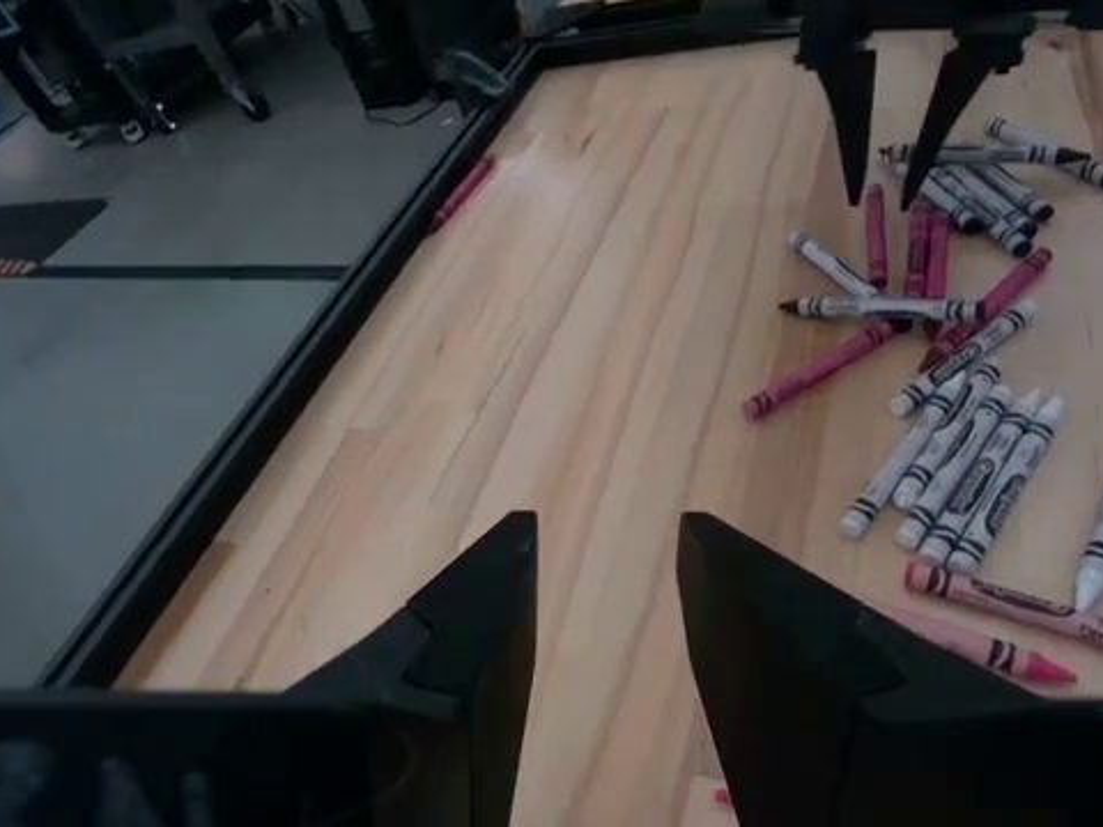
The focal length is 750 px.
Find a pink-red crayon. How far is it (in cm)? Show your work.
Position in the image: (860, 345)
Endpoints: (744, 415), (889, 326)
Size in the image = √((889 − 744)² + (415 − 326)²) = 170 px
Real size ≈ 7.9 cm
Distance from the camera = focal length × real size ÷ size in the image = 750 × 7.9 ÷ 170 = 34.9 cm
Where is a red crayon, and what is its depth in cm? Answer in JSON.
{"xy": [998, 299], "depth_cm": 32.6}
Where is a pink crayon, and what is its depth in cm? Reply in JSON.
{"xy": [938, 263], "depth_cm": 35.0}
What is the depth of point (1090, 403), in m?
0.286
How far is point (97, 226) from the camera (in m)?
2.948
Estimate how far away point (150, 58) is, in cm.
341.7
